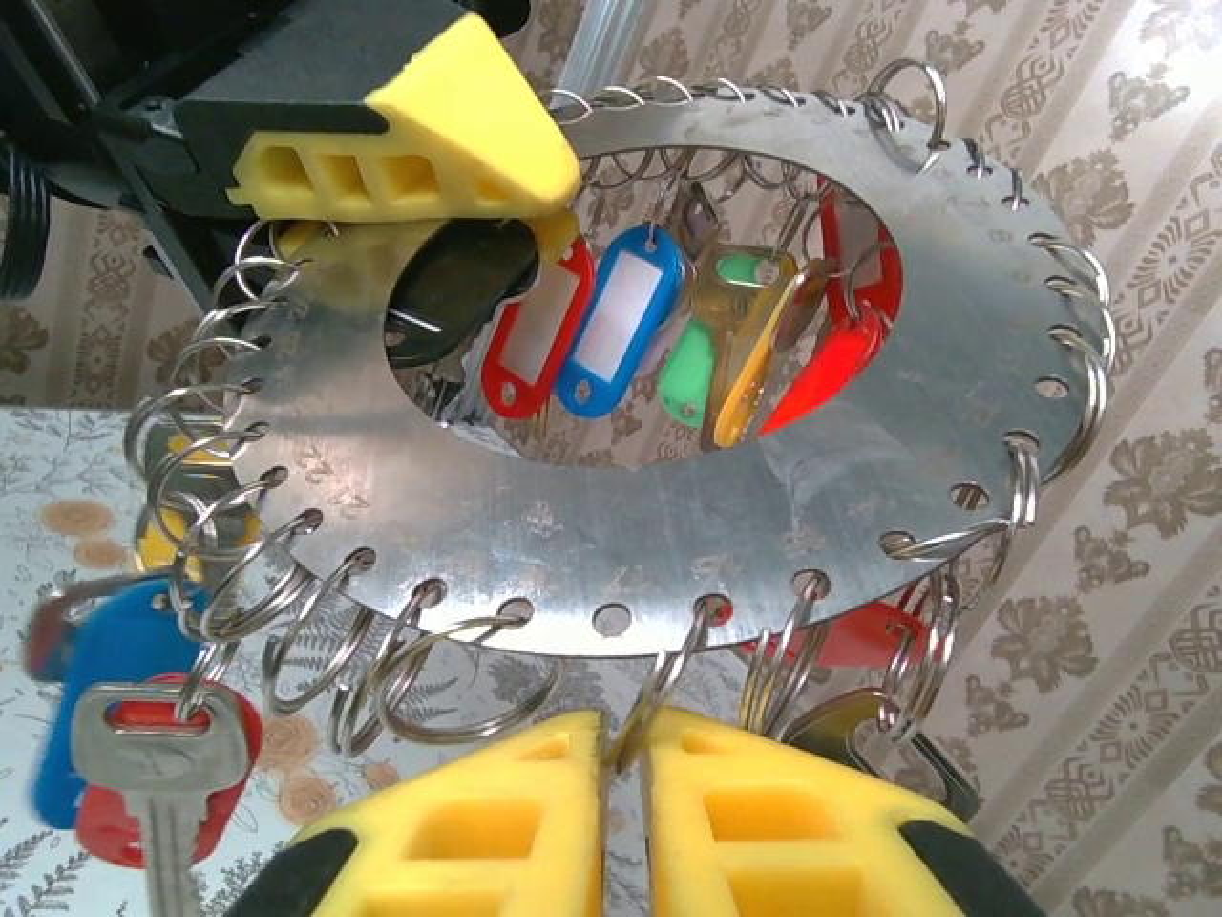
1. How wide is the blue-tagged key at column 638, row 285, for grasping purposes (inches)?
0.6
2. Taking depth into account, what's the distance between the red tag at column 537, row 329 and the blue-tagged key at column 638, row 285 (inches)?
0.9
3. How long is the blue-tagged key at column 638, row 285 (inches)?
1.6
